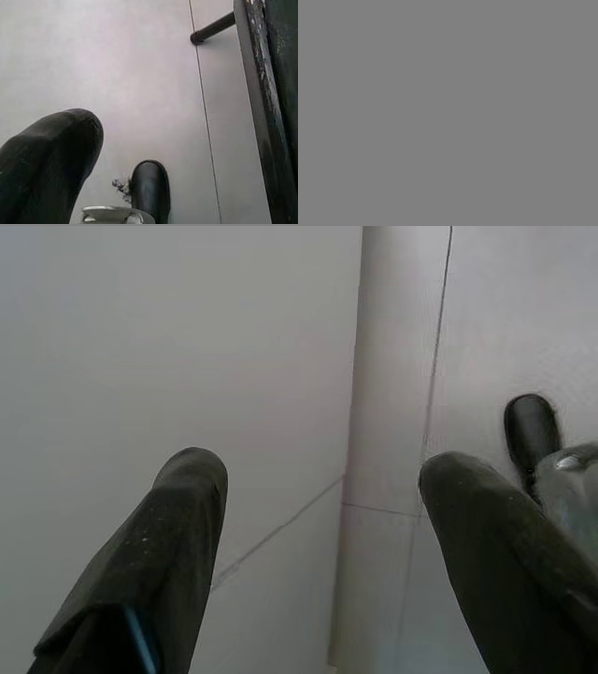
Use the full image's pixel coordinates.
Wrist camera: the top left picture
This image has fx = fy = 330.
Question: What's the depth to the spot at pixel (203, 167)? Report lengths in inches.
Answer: Close to 24.6 inches.

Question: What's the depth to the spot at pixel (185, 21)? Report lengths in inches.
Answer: Close to 24.6 inches.

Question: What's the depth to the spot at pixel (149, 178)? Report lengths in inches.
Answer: Close to 25.0 inches.

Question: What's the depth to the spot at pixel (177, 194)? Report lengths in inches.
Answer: Close to 25.0 inches.

